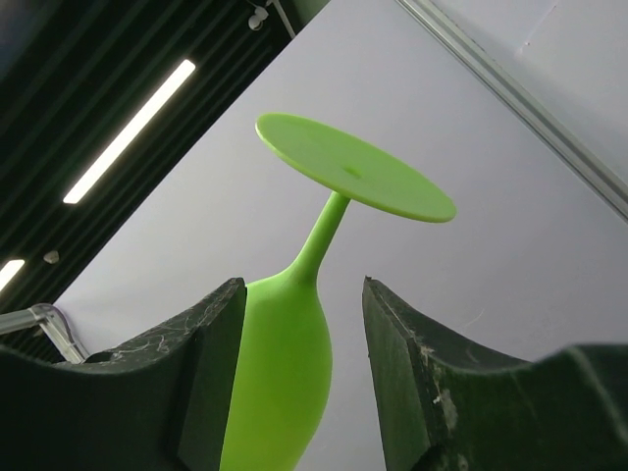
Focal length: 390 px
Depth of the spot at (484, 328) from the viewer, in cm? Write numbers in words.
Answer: seventy centimetres
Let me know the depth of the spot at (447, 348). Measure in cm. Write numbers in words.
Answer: eight centimetres
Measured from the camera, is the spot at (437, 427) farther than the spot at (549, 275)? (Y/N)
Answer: N
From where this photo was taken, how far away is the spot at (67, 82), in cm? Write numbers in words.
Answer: one hundred seventy-eight centimetres
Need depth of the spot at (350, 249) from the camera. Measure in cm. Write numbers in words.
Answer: seventy-four centimetres
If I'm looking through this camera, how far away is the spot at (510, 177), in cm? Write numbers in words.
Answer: sixty-eight centimetres
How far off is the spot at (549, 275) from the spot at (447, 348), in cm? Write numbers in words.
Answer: seventy-one centimetres
